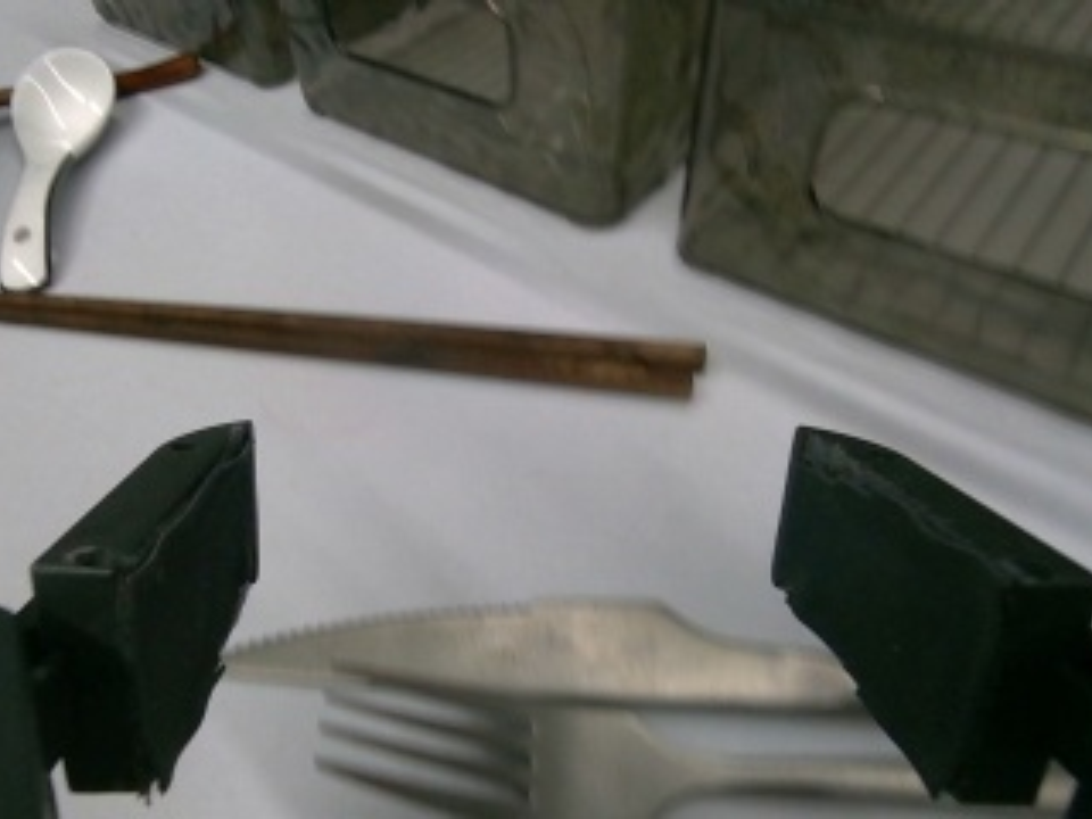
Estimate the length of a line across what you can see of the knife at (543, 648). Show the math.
Real span: about 1.9 cm
Endpoints: (542, 696), (544, 601)
Span in the image = sqrt((544 - 542)^2 + (696 - 601)^2) = 95 px
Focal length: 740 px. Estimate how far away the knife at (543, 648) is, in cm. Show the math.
Depth = focal length * real span / span in the image = 740 * 1.9 / 95 = 14.8 cm
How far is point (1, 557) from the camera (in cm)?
17.9
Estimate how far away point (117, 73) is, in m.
0.33
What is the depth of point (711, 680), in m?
0.14
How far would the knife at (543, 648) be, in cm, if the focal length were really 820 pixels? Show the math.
Depth = focal length * real span / span in the image = 820 * 1.9 / 95 = 16.4 cm
